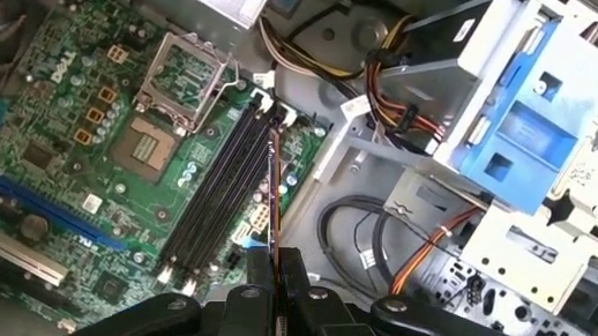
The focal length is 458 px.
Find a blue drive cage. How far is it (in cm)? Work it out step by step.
Location: (518, 127)
Edges: (488, 191), (585, 40)
Apparent size = sqrt((585 - 488)**2 + (191 - 40)**2) = 179 px
Physical size ~ 8.2 cm
Distance from the camera = focal length * physical size / apparent size = 458 * 8.2 / 179 = 21.0 cm
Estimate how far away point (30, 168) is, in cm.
34.8
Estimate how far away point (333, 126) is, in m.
0.367
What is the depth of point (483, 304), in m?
0.327
